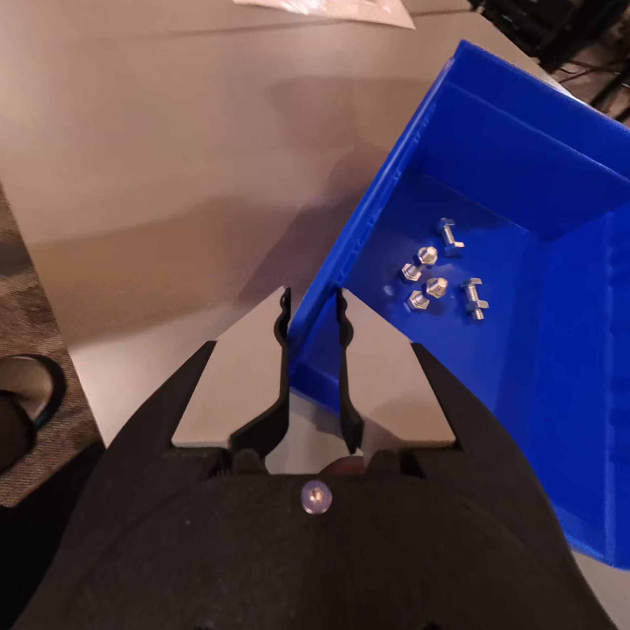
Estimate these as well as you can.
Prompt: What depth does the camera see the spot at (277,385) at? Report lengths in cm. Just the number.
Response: 7.7

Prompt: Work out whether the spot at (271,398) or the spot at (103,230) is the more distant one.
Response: spot at (103,230)

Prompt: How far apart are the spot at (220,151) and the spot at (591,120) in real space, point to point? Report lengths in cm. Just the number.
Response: 31.4

